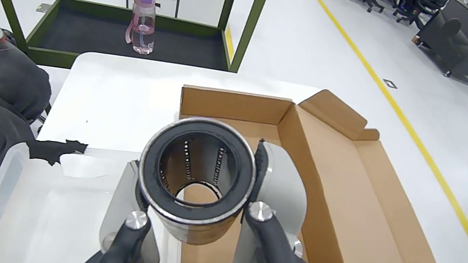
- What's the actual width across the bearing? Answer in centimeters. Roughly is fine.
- 5 centimetres
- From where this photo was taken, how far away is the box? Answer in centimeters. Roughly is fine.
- 34 centimetres
